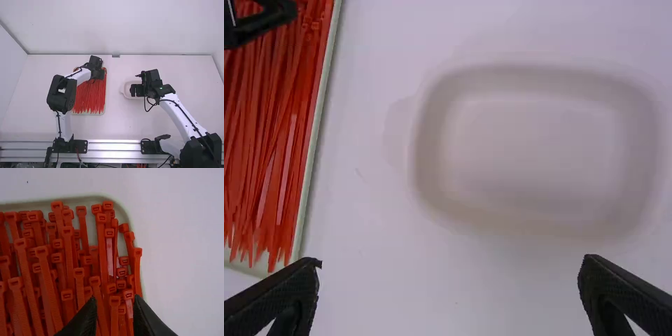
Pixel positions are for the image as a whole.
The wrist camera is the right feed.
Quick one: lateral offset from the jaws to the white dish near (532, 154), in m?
right: 0.073 meters

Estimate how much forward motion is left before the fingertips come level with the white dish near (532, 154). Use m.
about 0.157 meters

